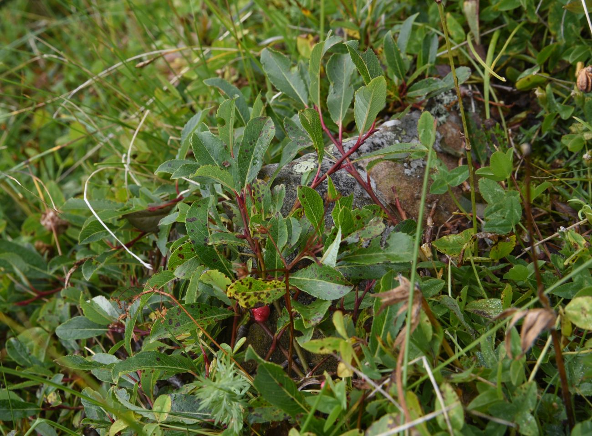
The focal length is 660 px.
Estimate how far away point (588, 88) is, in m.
0.406
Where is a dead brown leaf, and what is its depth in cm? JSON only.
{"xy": [528, 326], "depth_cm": 26.6}
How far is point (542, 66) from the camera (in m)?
0.456
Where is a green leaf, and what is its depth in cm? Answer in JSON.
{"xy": [186, 322], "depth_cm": 34.9}
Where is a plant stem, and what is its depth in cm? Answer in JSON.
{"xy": [414, 261], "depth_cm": 29.2}
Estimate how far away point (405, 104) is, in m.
0.445
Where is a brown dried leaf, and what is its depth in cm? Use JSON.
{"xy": [403, 299], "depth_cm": 28.5}
